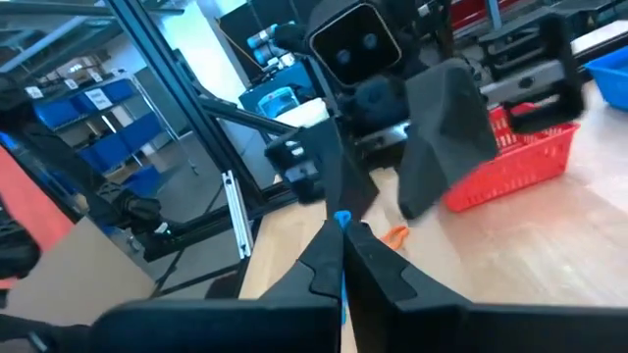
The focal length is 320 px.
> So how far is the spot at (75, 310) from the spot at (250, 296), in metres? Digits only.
2.06
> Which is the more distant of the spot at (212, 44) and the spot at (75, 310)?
spot at (212, 44)
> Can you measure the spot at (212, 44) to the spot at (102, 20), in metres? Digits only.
1.23
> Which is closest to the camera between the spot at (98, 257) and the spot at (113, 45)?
spot at (98, 257)
